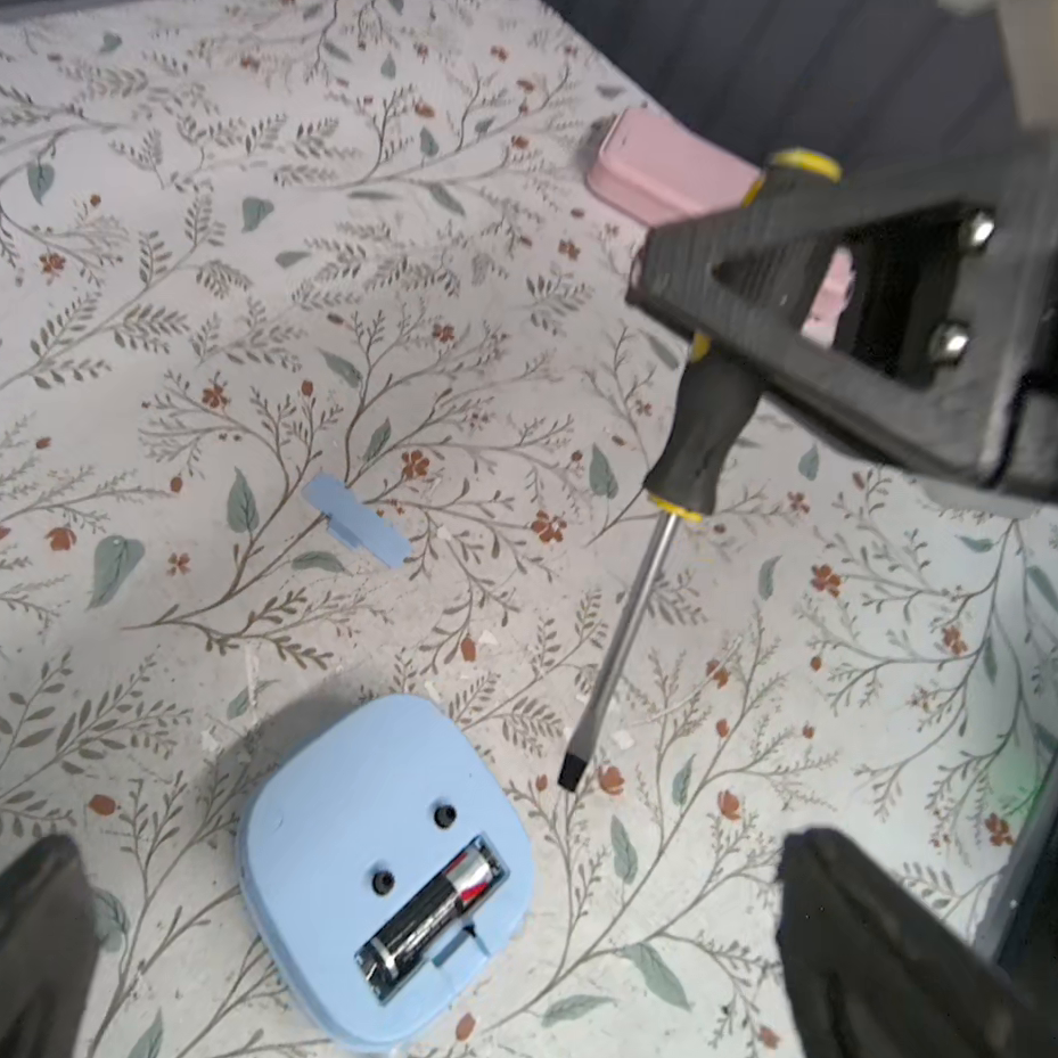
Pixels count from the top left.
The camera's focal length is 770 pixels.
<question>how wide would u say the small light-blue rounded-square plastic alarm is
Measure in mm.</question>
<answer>Width-wise, the small light-blue rounded-square plastic alarm comes in at 89 millimetres.</answer>
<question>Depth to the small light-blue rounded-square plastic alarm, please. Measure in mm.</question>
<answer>Seen from the camera, the small light-blue rounded-square plastic alarm lies at a depth of 265 millimetres.</answer>
